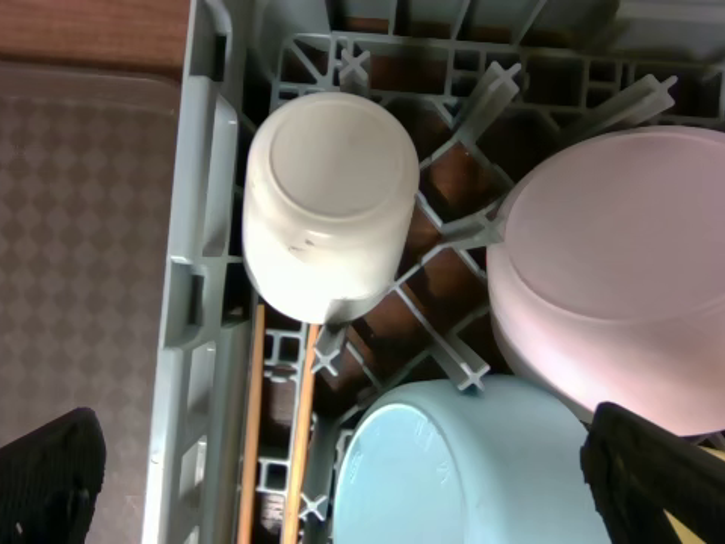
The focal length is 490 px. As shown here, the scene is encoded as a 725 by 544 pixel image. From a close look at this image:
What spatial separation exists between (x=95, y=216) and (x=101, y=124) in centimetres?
5.2

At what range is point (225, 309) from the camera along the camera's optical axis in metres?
0.215

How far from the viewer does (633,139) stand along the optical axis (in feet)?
0.589

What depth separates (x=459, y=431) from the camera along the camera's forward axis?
0.162 meters

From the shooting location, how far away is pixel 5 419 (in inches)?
10.52

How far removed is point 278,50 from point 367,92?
49 millimetres

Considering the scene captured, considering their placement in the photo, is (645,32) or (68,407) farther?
(68,407)

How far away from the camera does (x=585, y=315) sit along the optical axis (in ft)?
0.546

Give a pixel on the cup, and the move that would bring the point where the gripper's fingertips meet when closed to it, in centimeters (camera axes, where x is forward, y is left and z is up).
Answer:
[322,204], offset (6.1, 0.7, 5.6)

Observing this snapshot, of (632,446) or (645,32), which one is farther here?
(645,32)

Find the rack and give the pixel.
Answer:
[201, 302]

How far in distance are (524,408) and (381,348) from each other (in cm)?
10.4

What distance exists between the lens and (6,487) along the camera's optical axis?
6.6 cm

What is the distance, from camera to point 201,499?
0.682ft

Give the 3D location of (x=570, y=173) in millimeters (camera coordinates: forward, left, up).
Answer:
(186, -77, 37)

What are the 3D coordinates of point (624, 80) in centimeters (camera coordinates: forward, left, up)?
(25.2, -13.1, 9.6)

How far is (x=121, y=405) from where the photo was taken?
0.266 metres

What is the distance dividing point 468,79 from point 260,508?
24.6 centimetres

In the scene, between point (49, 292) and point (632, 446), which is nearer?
point (632, 446)
